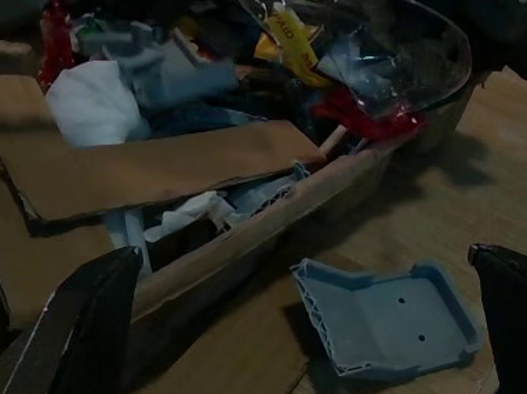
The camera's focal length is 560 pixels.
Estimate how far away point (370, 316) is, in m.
0.23
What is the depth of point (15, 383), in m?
0.07
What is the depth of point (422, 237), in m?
0.29
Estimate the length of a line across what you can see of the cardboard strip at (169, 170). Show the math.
True size: about 12.1 cm
Opposite edges: (17, 187), (320, 154)
Apparent size = sqrt((320 - 17)^2 + (187 - 154)^2) = 305 px
